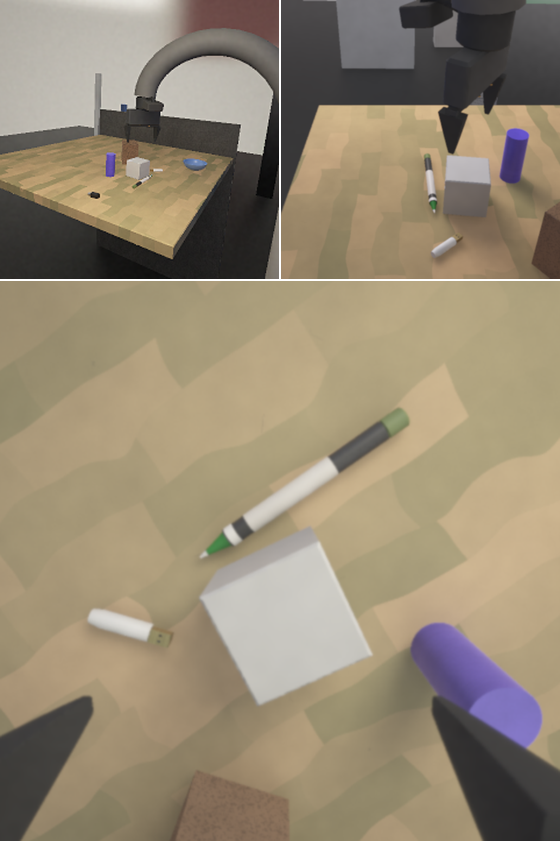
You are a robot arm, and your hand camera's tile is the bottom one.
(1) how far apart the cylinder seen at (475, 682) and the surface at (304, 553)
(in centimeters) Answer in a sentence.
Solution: From the cylinder seen at (475, 682) to the surface at (304, 553) it is 9.0 centimeters.
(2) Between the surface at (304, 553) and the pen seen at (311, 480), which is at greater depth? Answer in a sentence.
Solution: Of the surface at (304, 553) and the pen seen at (311, 480), the more distant from the viewpoint is the pen seen at (311, 480).
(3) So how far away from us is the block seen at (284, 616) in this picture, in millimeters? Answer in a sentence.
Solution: From the viewpoint of this photo, the block seen at (284, 616) is 184 millimeters away.
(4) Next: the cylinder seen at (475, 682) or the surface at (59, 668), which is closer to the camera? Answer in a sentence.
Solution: Comparing how far the cylinder seen at (475, 682) and the surface at (59, 668) are from the camera, the nearer is the cylinder seen at (475, 682).
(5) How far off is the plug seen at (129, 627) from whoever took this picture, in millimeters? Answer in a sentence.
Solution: Seen from the camera, the plug seen at (129, 627) lies at a depth of 234 millimeters.
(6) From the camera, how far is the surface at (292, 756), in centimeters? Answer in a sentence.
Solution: The depth of the surface at (292, 756) is 26.1 centimeters.
